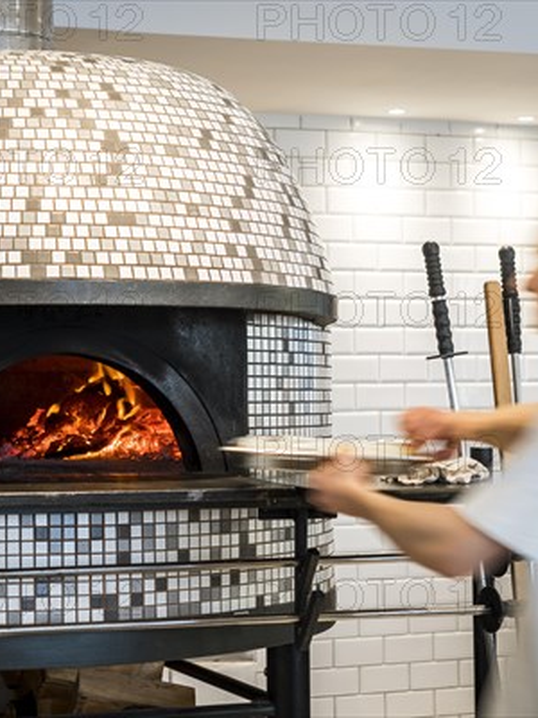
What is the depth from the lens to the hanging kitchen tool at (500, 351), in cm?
436.7
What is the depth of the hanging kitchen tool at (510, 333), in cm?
415.2
